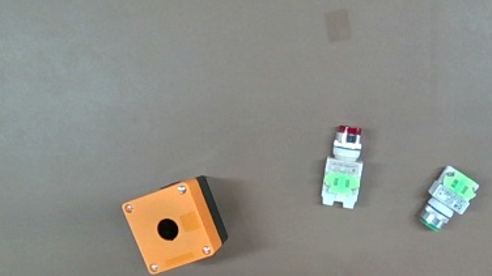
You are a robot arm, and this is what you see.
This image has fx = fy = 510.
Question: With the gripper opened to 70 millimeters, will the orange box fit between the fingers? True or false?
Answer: false

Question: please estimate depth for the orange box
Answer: 500 millimeters

